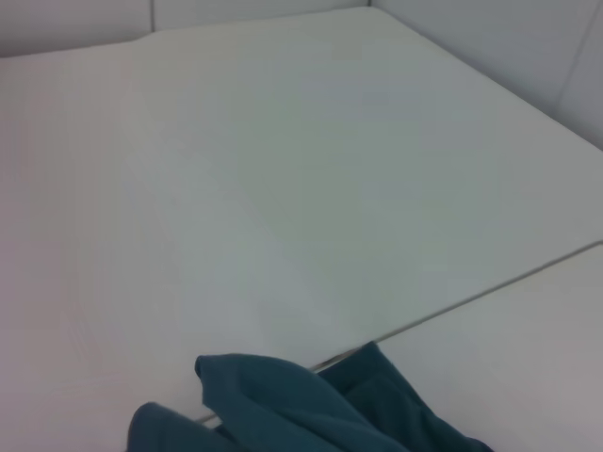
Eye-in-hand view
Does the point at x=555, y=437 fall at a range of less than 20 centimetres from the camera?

no

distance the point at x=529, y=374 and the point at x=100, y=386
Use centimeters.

30.7 centimetres

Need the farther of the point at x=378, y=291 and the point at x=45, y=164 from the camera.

the point at x=45, y=164

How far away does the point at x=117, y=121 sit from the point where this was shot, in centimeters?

62.6 centimetres

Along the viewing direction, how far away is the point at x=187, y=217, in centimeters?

52.3 centimetres

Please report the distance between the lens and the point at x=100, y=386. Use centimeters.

38.8 centimetres

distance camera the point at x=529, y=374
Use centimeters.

43.0 centimetres

